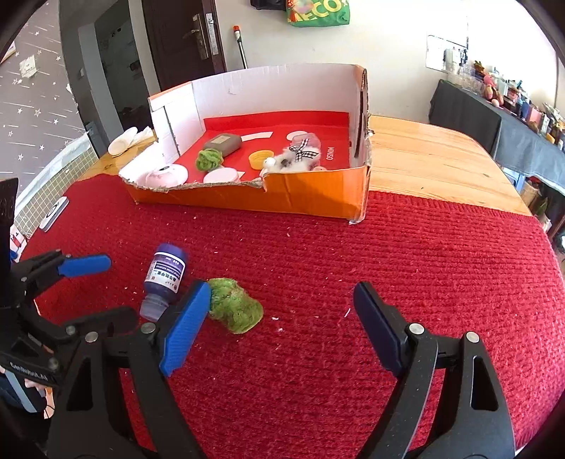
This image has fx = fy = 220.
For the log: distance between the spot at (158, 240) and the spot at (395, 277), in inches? about 8.2 in
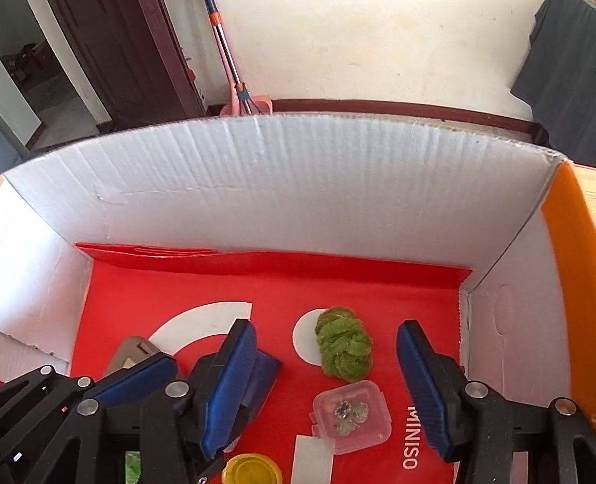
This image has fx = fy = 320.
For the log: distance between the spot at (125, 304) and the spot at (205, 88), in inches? about 51.5 in
